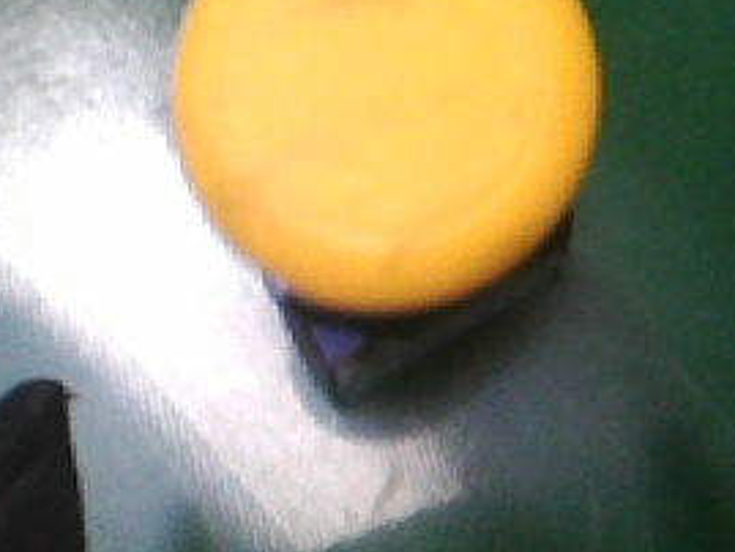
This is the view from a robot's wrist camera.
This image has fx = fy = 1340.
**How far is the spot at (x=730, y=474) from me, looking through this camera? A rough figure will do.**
roughly 18 cm

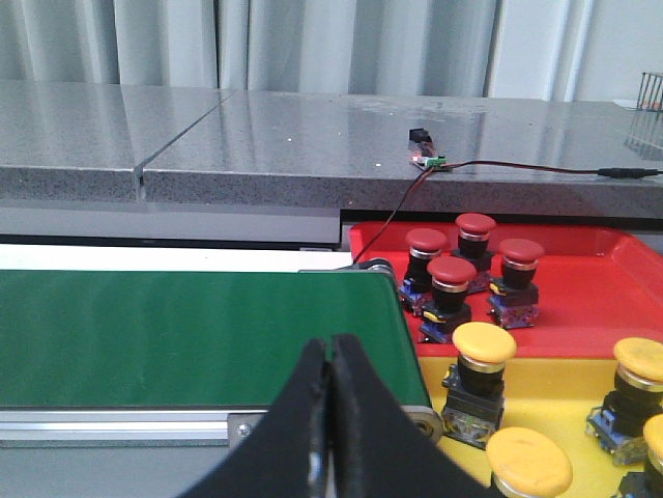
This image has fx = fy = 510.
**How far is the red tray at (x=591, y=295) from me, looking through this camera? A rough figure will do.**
roughly 52 cm

